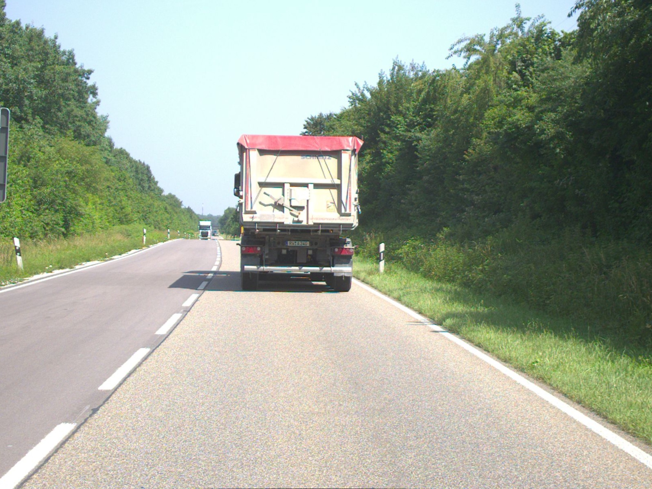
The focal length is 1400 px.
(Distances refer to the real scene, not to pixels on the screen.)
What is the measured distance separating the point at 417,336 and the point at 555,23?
1235 inches

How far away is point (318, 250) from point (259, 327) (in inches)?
391

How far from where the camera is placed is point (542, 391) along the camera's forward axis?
12890mm

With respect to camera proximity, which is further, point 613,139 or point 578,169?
point 578,169

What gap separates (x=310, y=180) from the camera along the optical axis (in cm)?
2917

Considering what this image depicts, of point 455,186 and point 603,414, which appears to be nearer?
point 603,414

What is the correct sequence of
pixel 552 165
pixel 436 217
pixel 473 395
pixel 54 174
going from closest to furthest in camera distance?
pixel 473 395
pixel 552 165
pixel 436 217
pixel 54 174

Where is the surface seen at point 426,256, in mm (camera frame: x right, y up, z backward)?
(3228, -382, -45103)

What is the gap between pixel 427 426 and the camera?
34.4 ft

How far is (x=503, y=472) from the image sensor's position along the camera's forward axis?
8.66 m

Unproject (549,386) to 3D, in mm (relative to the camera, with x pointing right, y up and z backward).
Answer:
(2136, -1344, -13368)

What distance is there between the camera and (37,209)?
207 ft

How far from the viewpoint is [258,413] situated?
36.6 feet

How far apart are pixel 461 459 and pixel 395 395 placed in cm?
332

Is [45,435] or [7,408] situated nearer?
[45,435]

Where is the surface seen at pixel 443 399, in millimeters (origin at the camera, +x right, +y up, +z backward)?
(1019, -1342, -12148)

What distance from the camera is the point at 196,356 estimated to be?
51.2 feet

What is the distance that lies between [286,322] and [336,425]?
1031 centimetres

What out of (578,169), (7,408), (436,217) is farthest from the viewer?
(436,217)

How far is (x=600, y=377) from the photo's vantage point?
13398 millimetres

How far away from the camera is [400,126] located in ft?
242

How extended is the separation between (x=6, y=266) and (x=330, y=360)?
63.3 ft

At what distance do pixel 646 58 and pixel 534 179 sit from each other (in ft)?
43.9
